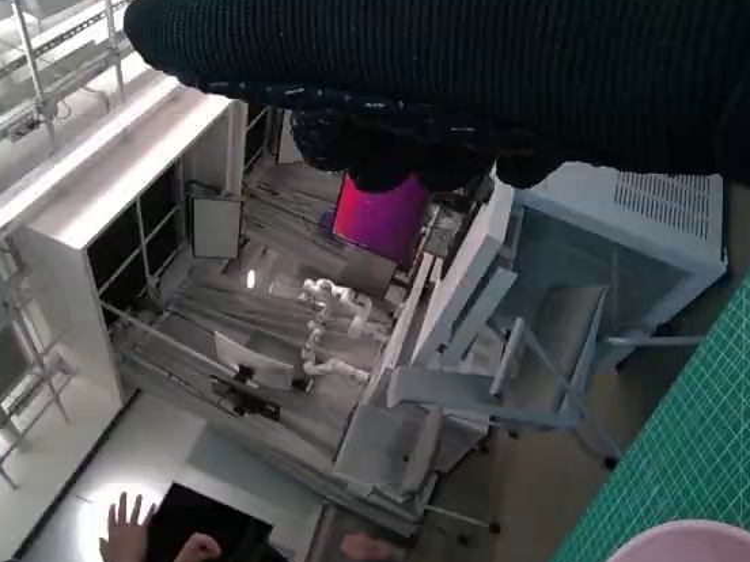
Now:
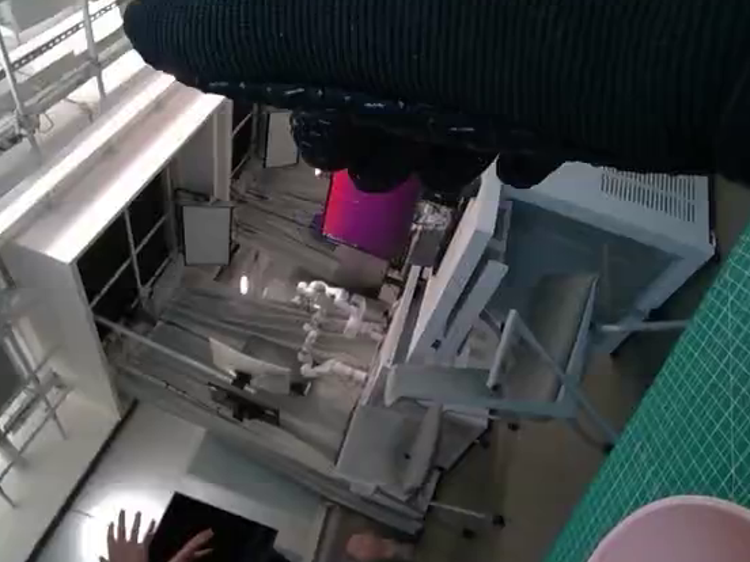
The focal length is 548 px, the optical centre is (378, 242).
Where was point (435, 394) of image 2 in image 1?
[437, 398]
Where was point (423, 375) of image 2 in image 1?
[426, 379]
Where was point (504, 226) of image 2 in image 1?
[515, 233]
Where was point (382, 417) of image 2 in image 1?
[383, 418]
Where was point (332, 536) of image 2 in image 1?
[327, 535]
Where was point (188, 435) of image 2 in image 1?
[188, 426]
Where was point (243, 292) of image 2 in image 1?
[250, 287]
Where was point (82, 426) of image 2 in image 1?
[84, 412]
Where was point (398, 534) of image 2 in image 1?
[393, 536]
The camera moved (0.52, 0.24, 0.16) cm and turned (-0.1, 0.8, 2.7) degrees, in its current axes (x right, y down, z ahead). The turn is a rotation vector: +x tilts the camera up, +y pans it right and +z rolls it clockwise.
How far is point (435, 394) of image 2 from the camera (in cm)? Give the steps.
Same point in image 1: (437, 398)
Lens distortion: small
Corrected for the turn = (437, 398) rotated by (0.1, -0.8, -2.7) degrees = (436, 394)
Disparity in x = 436 - 435 = 1 px, too small to triangulate
Estimated depth ≈ 145.1 cm
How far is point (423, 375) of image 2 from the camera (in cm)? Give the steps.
Same point in image 1: (426, 379)
Lens distortion: small
Corrected for the turn = (426, 379) rotated by (0.1, -0.8, -2.7) degrees = (425, 376)
Disparity in x = 425 - 423 = 2 px, too small to triangulate
Estimated depth ≈ 158.2 cm
